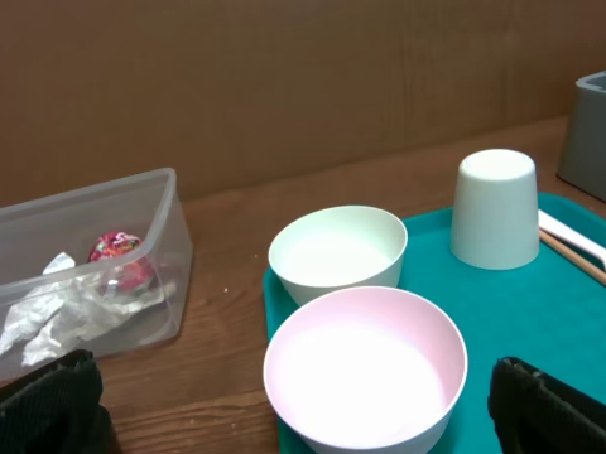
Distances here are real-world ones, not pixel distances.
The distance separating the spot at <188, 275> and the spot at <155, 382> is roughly 5.1 in.
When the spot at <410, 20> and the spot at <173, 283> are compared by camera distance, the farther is the spot at <410, 20>.
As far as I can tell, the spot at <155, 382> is 12.7 in from the camera.
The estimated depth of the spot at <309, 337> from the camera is 11.2 in.
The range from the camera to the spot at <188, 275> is 16.9 in.
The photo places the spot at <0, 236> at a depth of 18.2 in.
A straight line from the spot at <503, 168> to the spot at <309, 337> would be 8.0 in long.
